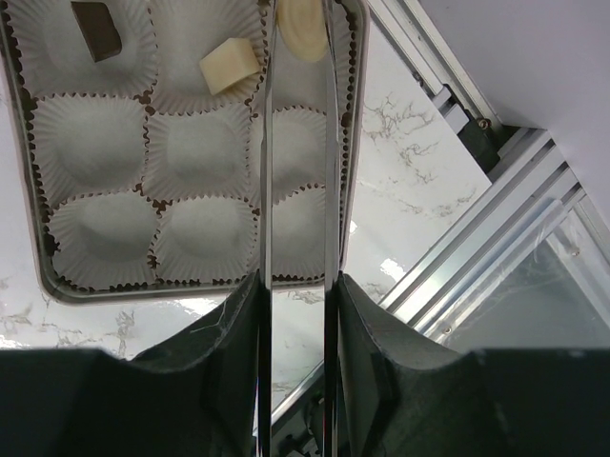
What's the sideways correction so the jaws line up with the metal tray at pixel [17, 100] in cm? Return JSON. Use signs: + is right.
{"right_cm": -13.7}

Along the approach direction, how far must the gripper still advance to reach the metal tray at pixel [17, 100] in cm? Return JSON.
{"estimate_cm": 8.5}

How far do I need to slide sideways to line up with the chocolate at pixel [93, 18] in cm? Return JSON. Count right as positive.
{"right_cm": -10.7}

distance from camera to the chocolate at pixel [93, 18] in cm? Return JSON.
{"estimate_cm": 19.4}

